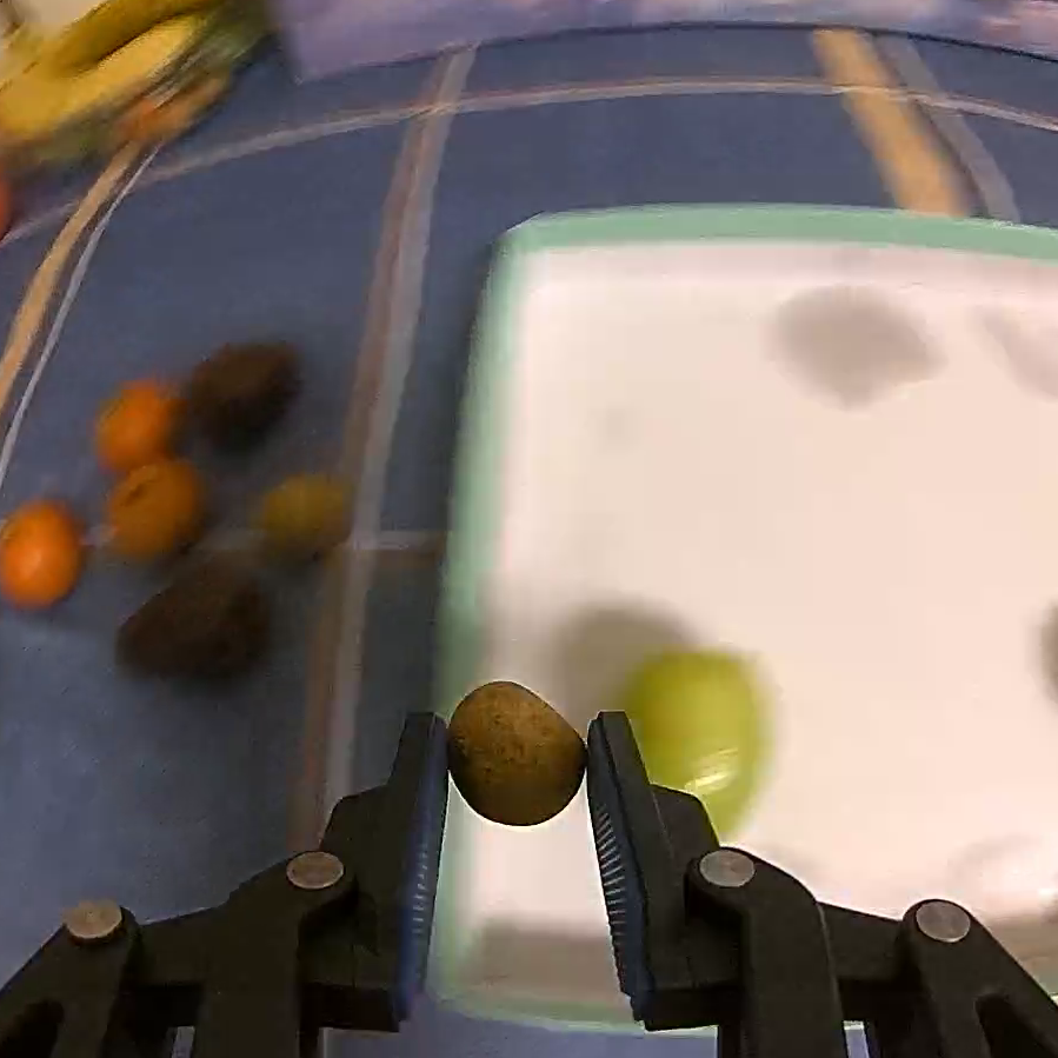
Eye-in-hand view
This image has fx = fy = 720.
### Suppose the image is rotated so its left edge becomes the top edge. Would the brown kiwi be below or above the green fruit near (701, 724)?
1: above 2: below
1

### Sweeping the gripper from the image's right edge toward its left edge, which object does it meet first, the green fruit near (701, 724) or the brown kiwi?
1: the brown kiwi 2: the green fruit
2

